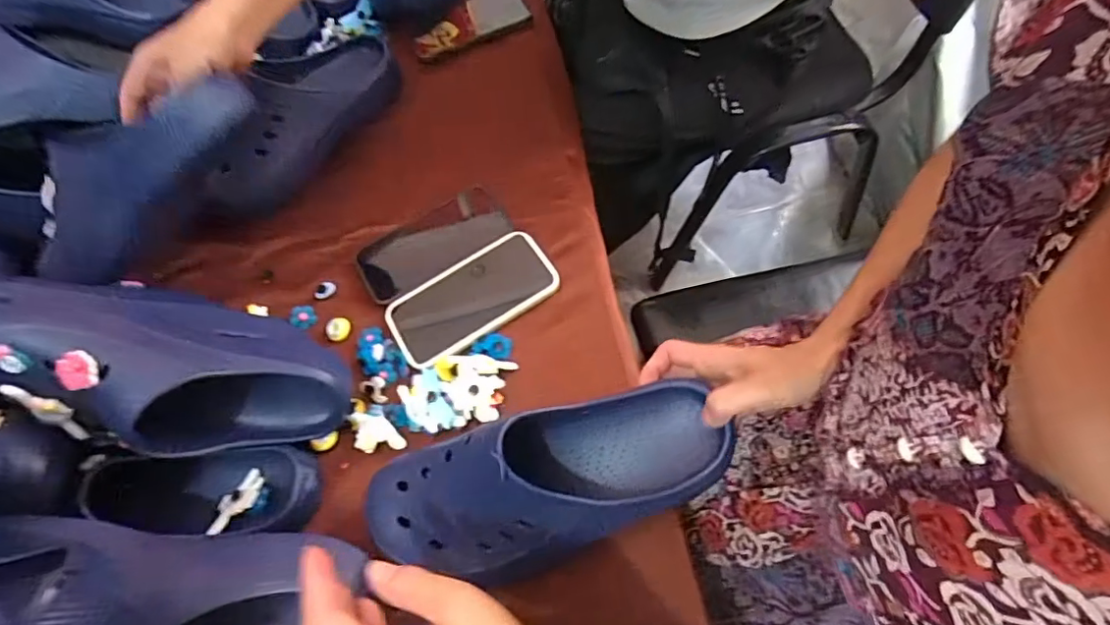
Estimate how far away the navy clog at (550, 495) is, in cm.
39.7
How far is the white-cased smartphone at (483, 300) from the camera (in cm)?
54.8
